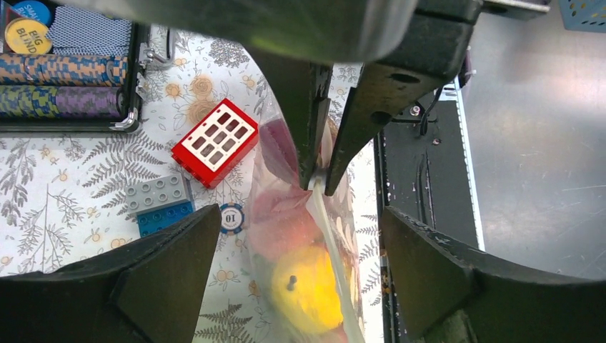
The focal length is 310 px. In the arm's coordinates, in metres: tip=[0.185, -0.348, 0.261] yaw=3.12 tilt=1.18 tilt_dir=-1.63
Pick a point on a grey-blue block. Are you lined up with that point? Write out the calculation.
Grey-blue block: pixel (152, 196)
Spot straight below the gripper: (284, 249)
Gap right in the image: about -0.151 m
Gap up in the image: about 0.054 m
Image right, in the arm's axes = (cos(yaw), sin(yaw)) = (cos(3.12), sin(3.12)) = (-1.000, 0.022)
Image up, in the arm's axes = (-sin(yaw), cos(yaw)) = (-0.022, -1.000)
Move = gap right * image right + gap up * image up = -0.151 * (-1.000, 0.022) + 0.054 * (-0.022, -1.000) = (0.150, -0.057) m
Goal = tip + move = (0.185, -0.348) + (0.150, -0.057) = (0.335, -0.405) m
Distance to move = sqrt(0.150^2 + (-0.057)^2) = 0.160 m
Lined up (within 0.02 m)? 0.160 >= 0.02, so no
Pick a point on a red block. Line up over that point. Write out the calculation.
Red block: pixel (217, 143)
Spot straight below the gripper: (284, 249)
Gap right in the image: about -0.085 m
Gap up in the image: about 0.122 m
Image right, in the arm's axes = (cos(yaw), sin(yaw)) = (cos(3.12), sin(3.12)) = (-1.000, 0.022)
Image up, in the arm's axes = (-sin(yaw), cos(yaw)) = (-0.022, -1.000)
Move = gap right * image right + gap up * image up = -0.085 * (-1.000, 0.022) + 0.122 * (-0.022, -1.000) = (0.082, -0.124) m
Goal = tip + move = (0.185, -0.348) + (0.082, -0.124) = (0.267, -0.472) m
Distance to move = sqrt(0.082^2 + (-0.124)^2) = 0.149 m
Lined up before the move (within 0.02 m)? 0.149 >= 0.02, so no
